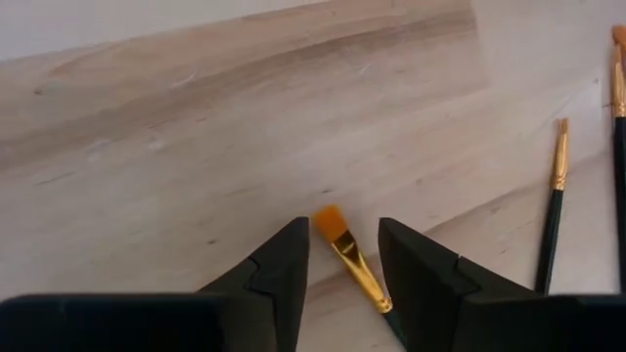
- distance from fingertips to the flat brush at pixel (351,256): 0.3 in
